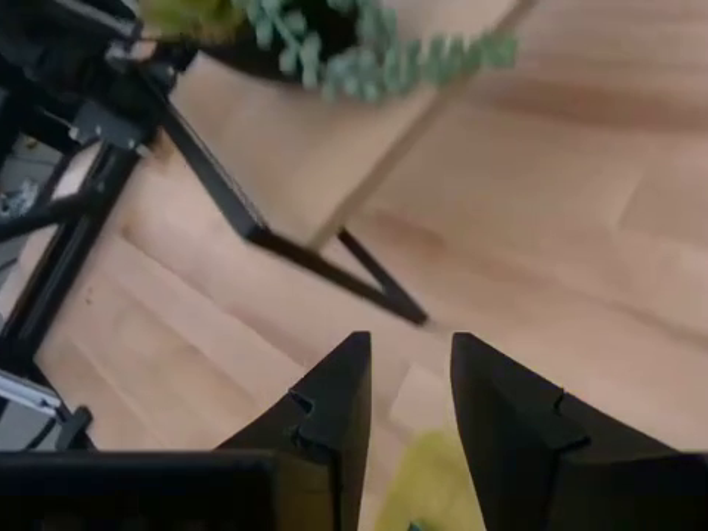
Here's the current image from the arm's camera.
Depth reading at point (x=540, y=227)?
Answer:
32.6cm
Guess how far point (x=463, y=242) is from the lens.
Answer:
35.5cm
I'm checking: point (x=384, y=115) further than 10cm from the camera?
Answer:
yes
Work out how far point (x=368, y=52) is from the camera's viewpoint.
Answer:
22.4cm
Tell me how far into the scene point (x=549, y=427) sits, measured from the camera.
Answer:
6.4cm
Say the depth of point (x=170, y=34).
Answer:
23.0cm
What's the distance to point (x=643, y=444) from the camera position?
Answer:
5.9cm
